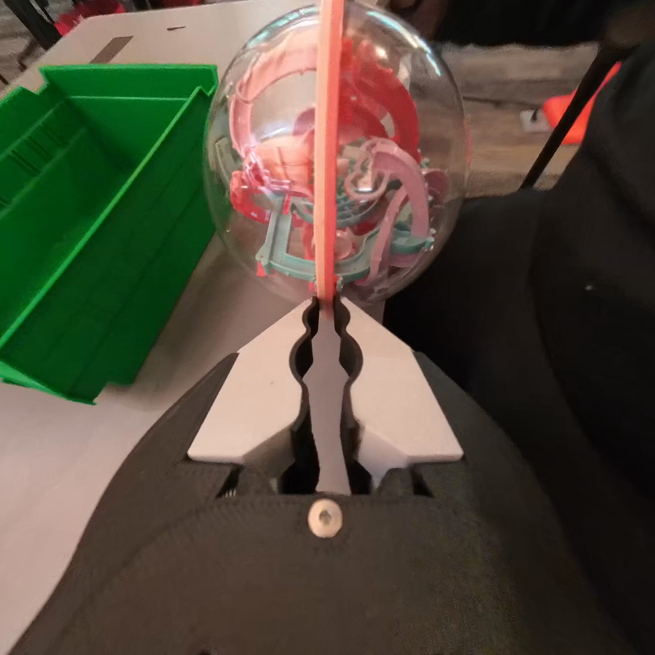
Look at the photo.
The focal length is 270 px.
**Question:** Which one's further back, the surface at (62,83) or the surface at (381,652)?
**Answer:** The surface at (62,83)

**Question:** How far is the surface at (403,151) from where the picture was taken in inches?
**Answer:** 4.6 inches

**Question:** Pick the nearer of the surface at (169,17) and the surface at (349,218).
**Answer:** The surface at (349,218)

